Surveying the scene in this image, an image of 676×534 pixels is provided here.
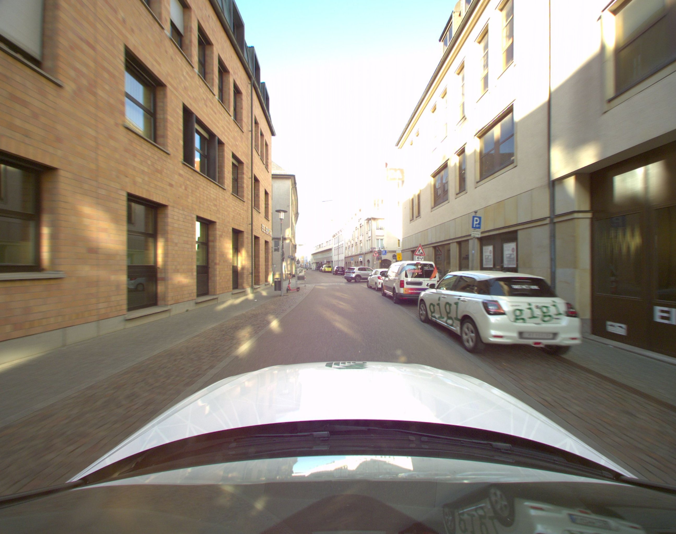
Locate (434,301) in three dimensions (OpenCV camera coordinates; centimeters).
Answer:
(230, 88, 631)

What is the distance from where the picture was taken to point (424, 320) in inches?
270

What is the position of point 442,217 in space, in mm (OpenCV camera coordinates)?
(5608, -2663, 14231)

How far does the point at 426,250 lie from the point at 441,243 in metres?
2.36

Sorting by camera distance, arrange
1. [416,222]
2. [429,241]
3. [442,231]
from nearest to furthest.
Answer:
[442,231] → [429,241] → [416,222]

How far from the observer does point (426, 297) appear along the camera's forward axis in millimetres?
6795

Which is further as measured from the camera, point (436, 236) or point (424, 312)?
point (436, 236)

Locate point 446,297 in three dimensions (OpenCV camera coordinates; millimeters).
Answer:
(2312, 698, 5647)

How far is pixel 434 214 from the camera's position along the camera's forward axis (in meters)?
15.4

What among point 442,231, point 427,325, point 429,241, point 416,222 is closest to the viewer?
point 427,325

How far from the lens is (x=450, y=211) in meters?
13.2

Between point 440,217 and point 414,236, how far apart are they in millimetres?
4604

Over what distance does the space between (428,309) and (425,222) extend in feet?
37.0

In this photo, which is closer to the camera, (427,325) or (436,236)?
(427,325)

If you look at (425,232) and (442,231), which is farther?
(425,232)

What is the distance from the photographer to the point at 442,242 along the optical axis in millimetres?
14157

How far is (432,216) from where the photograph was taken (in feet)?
51.3

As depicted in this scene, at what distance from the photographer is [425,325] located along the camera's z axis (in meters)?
6.61

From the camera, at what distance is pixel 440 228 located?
14440mm

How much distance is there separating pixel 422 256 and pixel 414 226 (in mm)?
3481

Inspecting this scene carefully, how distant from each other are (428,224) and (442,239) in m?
2.35

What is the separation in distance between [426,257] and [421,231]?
6.21 ft

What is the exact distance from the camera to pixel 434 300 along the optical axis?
6341mm
